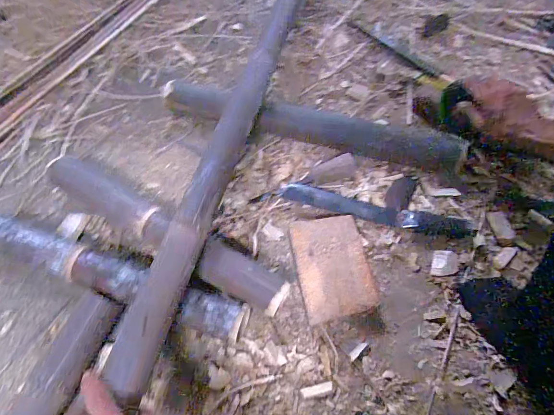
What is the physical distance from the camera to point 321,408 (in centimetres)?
48.1

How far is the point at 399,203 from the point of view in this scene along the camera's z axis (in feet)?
2.025

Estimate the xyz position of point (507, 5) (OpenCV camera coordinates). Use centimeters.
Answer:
(58.4, -51.4, 84.0)

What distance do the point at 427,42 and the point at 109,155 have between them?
78.0 cm

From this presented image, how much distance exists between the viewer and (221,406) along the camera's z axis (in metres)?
0.483

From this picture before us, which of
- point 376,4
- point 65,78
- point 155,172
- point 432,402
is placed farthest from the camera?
point 376,4

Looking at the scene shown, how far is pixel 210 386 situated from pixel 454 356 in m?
0.372

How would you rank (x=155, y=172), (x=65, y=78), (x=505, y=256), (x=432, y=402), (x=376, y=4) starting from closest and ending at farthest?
(x=432, y=402) < (x=505, y=256) < (x=155, y=172) < (x=65, y=78) < (x=376, y=4)

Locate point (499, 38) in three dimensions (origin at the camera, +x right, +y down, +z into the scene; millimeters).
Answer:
(531, -405, 791)

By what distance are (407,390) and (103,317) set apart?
1.530 ft

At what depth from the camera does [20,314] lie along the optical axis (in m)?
0.550

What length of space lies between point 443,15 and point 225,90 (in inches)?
22.64

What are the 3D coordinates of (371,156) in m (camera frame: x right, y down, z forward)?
(0.189, -0.103, 0.666)

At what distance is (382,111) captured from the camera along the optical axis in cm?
72.8

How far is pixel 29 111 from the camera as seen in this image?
72.7cm

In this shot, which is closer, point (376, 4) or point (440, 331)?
point (440, 331)

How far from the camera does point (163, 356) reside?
0.499 meters

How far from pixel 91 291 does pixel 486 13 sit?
3.508ft

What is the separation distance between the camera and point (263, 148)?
678 millimetres

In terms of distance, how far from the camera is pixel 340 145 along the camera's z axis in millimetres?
687

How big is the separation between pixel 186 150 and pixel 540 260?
67.6 centimetres

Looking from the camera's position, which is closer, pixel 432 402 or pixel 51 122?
pixel 432 402
